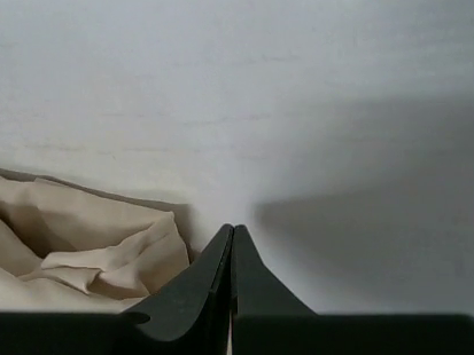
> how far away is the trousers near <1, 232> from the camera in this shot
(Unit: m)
0.214
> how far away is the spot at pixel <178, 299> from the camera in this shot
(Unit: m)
0.086
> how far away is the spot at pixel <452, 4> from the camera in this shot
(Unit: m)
0.096
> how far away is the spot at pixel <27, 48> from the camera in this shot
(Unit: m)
0.170
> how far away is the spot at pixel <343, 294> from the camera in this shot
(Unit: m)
0.156
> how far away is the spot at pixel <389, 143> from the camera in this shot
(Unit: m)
0.119
